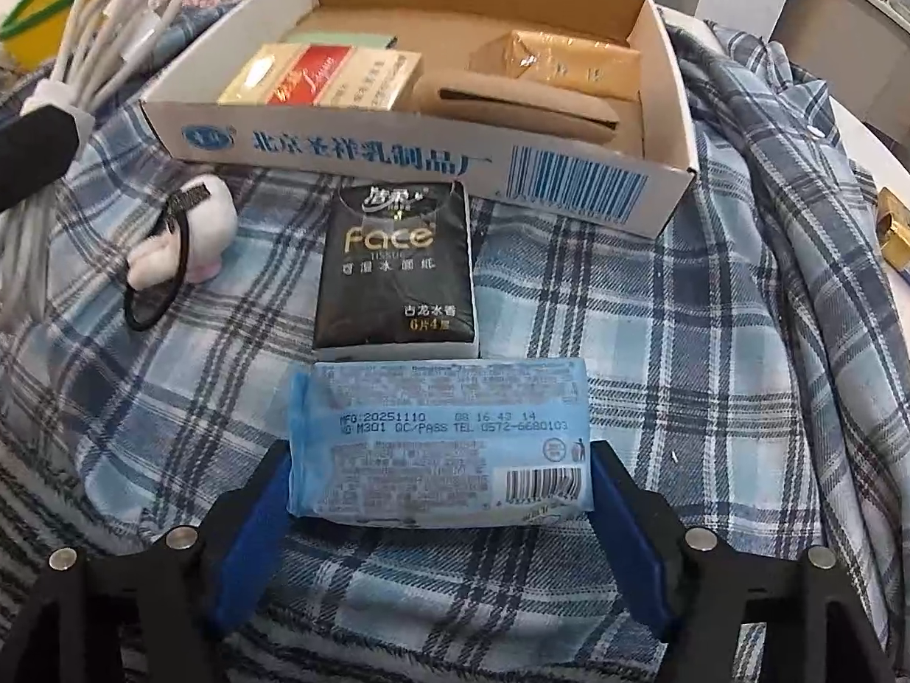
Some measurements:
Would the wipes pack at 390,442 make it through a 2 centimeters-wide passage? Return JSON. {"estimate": false}
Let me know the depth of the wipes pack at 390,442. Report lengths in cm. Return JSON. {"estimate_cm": 10.1}
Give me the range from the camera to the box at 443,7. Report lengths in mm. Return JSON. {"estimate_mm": 253}
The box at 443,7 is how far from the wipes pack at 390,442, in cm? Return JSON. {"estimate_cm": 28.7}
